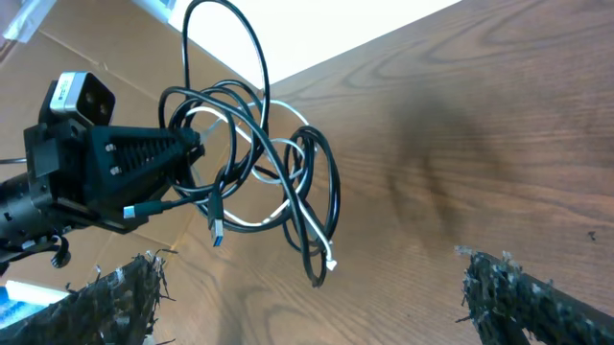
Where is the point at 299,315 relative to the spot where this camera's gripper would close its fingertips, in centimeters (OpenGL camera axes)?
(-0.6, -16.6, -33.6)

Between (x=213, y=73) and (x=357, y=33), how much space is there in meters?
0.551

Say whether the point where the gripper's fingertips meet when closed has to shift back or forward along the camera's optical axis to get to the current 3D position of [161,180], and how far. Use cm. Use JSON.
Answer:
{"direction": "forward", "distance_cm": 15.4}

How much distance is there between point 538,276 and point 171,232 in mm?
945

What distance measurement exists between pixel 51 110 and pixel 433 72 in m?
0.459

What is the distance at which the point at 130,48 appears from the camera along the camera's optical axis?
0.888 meters

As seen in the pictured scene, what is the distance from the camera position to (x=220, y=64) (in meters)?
1.030

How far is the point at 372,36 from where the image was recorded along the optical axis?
64.3cm

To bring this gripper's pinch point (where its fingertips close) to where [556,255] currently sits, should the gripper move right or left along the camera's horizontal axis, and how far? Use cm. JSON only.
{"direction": "right", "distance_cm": 20.3}

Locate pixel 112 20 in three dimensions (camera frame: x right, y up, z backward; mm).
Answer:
(-535, 421, -862)

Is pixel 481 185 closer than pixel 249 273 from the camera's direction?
Yes

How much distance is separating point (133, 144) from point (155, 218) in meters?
0.784

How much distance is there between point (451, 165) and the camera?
1.186ft

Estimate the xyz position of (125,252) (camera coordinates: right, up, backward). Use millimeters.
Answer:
(-522, -238, -903)

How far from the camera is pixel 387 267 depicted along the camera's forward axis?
361 millimetres

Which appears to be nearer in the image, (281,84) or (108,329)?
(108,329)

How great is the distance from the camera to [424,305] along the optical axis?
1.010 ft

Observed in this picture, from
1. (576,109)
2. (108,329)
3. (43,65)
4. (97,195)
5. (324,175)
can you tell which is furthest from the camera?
(43,65)

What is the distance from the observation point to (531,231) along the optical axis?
10.57 inches

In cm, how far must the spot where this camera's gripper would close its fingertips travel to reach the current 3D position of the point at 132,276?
4.8

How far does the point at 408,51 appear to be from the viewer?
0.534 meters

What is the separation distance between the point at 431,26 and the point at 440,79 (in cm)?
13.5

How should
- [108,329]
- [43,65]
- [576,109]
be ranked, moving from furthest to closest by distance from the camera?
[43,65], [576,109], [108,329]

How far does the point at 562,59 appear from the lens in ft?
1.046

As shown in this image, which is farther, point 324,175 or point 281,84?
point 281,84

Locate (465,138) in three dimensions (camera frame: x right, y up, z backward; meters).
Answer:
(0.190, 0.038, -0.364)

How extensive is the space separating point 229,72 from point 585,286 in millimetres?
1027
